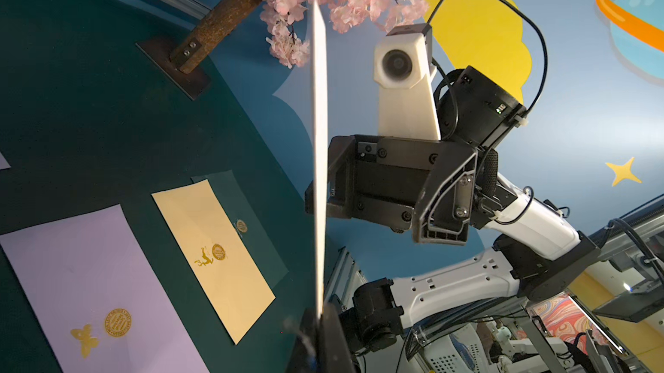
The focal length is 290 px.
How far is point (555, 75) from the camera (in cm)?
63.8
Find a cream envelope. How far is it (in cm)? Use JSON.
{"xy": [236, 290], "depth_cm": 41.8}
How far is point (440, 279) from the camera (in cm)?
48.3
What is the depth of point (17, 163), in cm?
28.3
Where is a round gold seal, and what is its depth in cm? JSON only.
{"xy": [119, 320], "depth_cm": 27.9}
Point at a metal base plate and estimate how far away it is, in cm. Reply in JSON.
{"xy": [159, 45], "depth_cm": 60.3}
